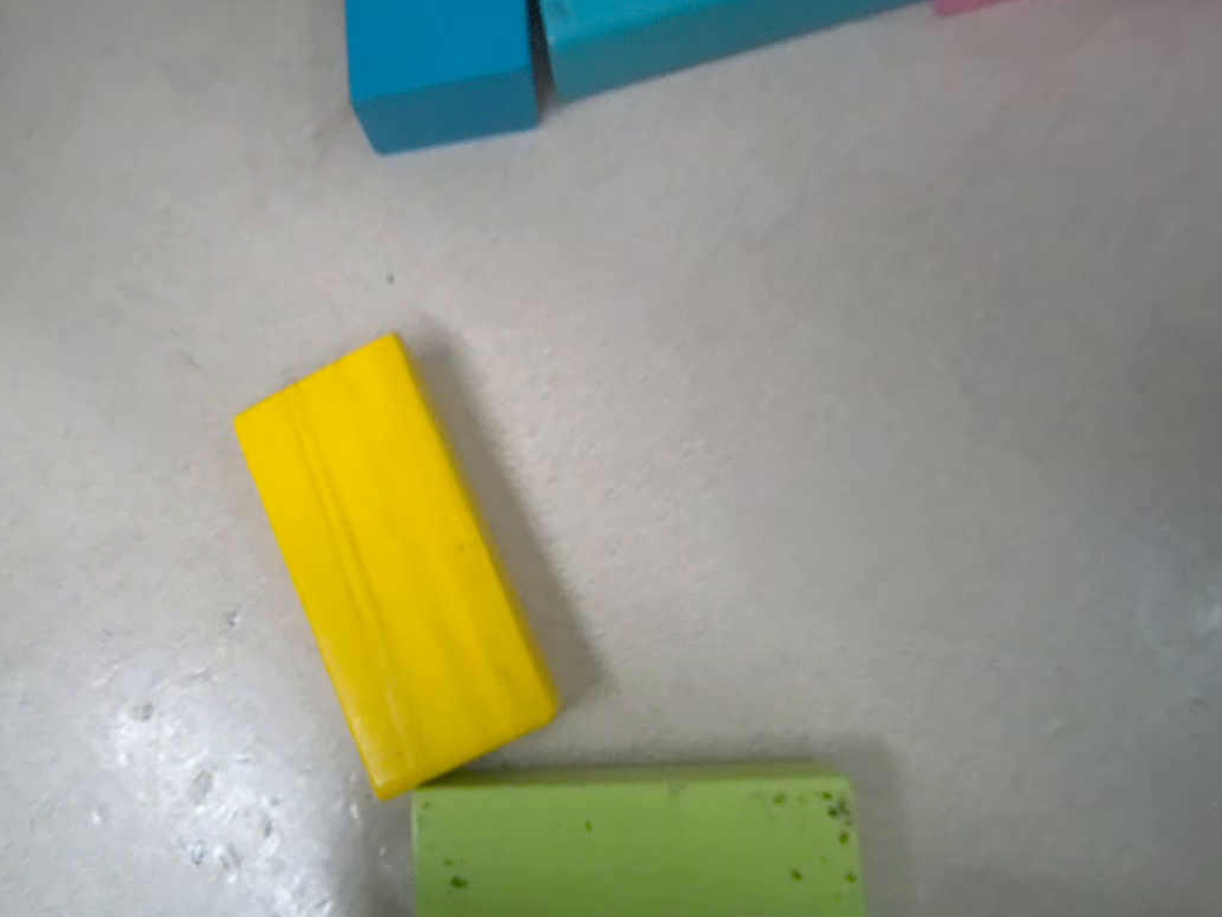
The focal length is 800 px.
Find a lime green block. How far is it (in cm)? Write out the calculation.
Position in the image: (616, 894)
Endpoints: (417, 901), (862, 892)
Size in the image = √((862 - 417)² + (901 - 892)²) = 445 px
Actual size ≈ 6.0 cm
Depth = focal length × actual size / size in the image = 800 × 6.0 / 445 = 10.8 cm
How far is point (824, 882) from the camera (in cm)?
10.5
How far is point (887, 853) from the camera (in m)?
0.118
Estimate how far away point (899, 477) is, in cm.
12.1
